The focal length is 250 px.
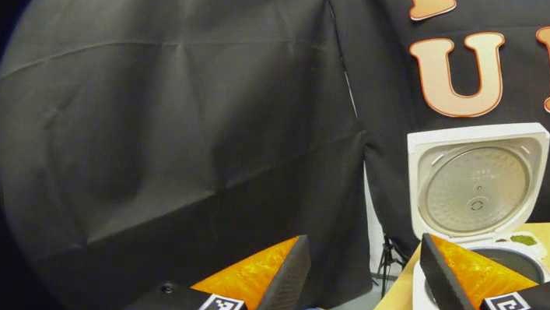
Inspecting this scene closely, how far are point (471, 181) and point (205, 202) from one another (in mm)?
527

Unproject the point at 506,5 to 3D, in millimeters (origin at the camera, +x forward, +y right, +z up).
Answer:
(359, 630, 519)

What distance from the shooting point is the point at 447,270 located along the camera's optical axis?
81mm

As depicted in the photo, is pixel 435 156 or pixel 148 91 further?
pixel 148 91

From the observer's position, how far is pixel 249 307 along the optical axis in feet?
0.266

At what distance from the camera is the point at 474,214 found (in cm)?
31.2

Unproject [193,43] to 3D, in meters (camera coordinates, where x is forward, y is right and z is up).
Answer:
(0.538, -0.223, 0.293)

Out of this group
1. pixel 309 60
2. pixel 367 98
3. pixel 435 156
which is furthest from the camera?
pixel 367 98

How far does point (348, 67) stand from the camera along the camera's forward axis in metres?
0.907

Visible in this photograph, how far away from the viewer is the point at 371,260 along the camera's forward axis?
1.222 metres

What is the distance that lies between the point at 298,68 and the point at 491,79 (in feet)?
2.018

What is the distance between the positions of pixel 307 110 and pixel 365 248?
809 millimetres

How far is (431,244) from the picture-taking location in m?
0.110

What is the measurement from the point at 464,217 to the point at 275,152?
0.501 metres

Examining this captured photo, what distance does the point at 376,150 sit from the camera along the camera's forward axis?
37.36 inches

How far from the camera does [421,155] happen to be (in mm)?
307

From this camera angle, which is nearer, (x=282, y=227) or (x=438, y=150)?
(x=438, y=150)

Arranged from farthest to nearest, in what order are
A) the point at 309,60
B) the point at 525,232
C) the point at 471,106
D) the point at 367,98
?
the point at 367,98 > the point at 309,60 > the point at 471,106 > the point at 525,232

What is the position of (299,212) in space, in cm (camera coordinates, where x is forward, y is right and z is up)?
(76.2, 7.0, -20.3)

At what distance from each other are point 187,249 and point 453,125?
878mm

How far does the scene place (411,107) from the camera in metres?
0.800

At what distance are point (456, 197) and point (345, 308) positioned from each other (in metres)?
1.243
